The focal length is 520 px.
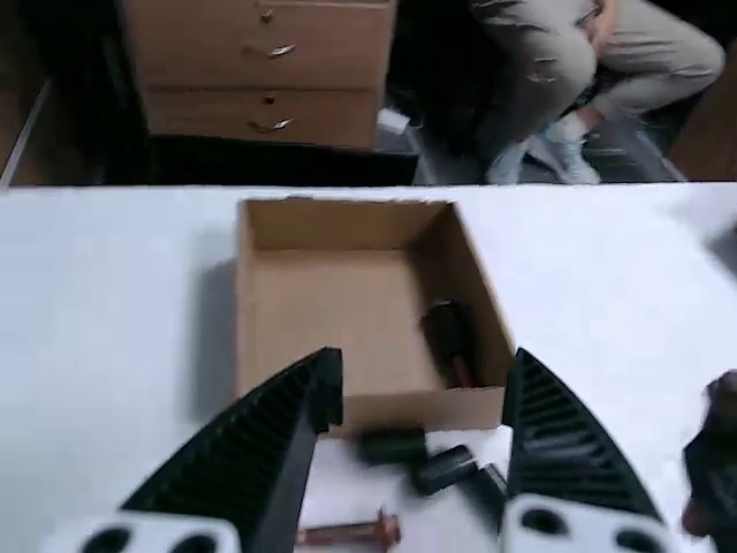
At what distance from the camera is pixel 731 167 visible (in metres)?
1.658

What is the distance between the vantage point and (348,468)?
11.12 inches

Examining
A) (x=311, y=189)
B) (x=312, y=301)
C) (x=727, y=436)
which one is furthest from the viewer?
(x=311, y=189)

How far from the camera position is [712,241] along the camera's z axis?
1.508 ft

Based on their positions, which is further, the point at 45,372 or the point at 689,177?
the point at 689,177

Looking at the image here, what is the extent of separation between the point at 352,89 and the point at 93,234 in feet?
2.902

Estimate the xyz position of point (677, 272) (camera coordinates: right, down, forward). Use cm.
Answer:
(25.2, -0.3, 42.6)

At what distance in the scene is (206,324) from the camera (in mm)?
334

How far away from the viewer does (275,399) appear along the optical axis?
0.352 ft

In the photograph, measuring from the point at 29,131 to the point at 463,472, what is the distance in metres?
1.281

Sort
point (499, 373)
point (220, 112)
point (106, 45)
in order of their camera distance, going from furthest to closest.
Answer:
point (106, 45)
point (220, 112)
point (499, 373)

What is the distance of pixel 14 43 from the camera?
118.8 cm

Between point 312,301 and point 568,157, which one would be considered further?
point 568,157

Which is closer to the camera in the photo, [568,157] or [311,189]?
[311,189]

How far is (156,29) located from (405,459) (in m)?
0.988

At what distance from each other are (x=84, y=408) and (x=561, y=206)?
396mm

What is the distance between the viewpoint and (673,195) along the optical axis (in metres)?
0.498

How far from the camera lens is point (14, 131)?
112.1 cm

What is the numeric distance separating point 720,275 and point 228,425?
45.8cm

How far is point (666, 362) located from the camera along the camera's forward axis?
362 mm

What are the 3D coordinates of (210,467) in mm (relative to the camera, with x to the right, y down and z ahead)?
(-27, 33, 89)

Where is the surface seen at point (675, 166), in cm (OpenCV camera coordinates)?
(110.3, -39.3, 188.0)

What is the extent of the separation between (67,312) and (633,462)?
357mm
